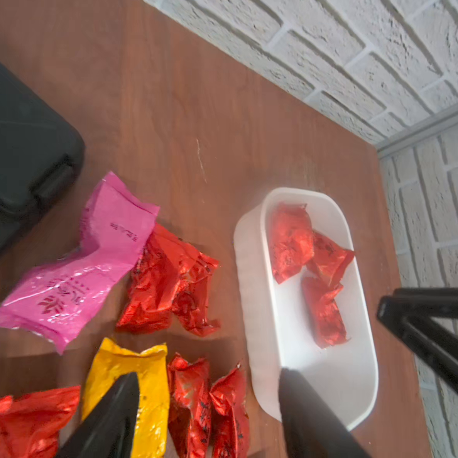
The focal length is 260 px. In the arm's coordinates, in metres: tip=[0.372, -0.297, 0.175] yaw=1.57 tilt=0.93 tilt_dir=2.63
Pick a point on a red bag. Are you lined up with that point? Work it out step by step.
Red bag: pixel (17, 426)
Spot straight below the gripper: (114, 348)
Error right in the picture ≈ -0.057 m
Error up in the picture ≈ -0.036 m
Picture right, in the arm's axes = (cos(yaw), sin(yaw)) = (cos(1.57), sin(1.57)) = (0.001, 1.000)
Picture up, in the arm's axes = (-sin(yaw), cos(yaw)) = (-1.000, 0.001)
Move = error right × picture right + error up × picture up = -0.057 × (0.001, 1.000) + (-0.036) × (-1.000, 0.001) = (0.036, -0.057) m
New position = tip + move = (0.372, -0.297) + (0.036, -0.057) = (0.408, -0.354) m
Length of the move = √(0.036² + (-0.057)²) = 0.067 m
Lined up (within 0.02 m)? 0.067 ≥ 0.02, so no
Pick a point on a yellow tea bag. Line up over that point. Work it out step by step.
Yellow tea bag: pixel (115, 360)
Spot straight below the gripper: (114, 348)
Error right in the picture ≈ 0.000 m
Error up in the picture ≈ -0.008 m
Picture right, in the arm's axes = (cos(yaw), sin(yaw)) = (cos(1.57), sin(1.57)) = (0.001, 1.000)
Picture up, in the arm's axes = (-sin(yaw), cos(yaw)) = (-1.000, 0.001)
Move = error right × picture right + error up × picture up = 0.000 × (0.001, 1.000) + (-0.008) × (-1.000, 0.001) = (0.008, 0.000) m
New position = tip + move = (0.372, -0.297) + (0.008, 0.000) = (0.380, -0.297) m
Length of the move = √(0.008² + 0.000²) = 0.008 m
Lined up already (within 0.02 m)? 0.008 < 0.02, so yes
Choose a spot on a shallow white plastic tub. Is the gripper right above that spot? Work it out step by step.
Shallow white plastic tub: pixel (341, 370)
Spot straight below the gripper: (114, 348)
Error right in the picture ≈ 0.296 m
Error up in the picture ≈ -0.041 m
Picture right, in the arm's axes = (cos(yaw), sin(yaw)) = (cos(1.57), sin(1.57)) = (0.001, 1.000)
Picture up, in the arm's axes = (-sin(yaw), cos(yaw)) = (-1.000, 0.001)
Move = error right × picture right + error up × picture up = 0.296 × (0.001, 1.000) + (-0.041) × (-1.000, 0.001) = (0.041, 0.296) m
New position = tip + move = (0.372, -0.297) + (0.041, 0.296) = (0.413, -0.001) m
Length of the move = √(0.041² + 0.296²) = 0.299 m
Lined up (within 0.02 m)? 0.299 ≥ 0.02, so no
